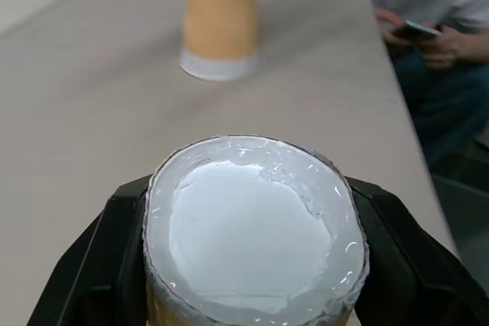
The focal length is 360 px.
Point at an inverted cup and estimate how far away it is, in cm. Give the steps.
Pixel: (219, 17)
Edge pixels: (184, 15), (257, 20)
Span in the image = √((257 - 184)² + (20 - 15)²) = 73 px
Actual span ≈ 6.0 cm
Distance from the camera = focal length × actual span / span in the image = 360 × 6.0 / 73 = 29.6 cm
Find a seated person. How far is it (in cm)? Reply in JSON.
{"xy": [432, 2], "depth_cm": 90.5}
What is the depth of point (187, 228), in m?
0.070
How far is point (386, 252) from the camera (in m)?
0.065
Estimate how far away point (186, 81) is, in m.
0.296
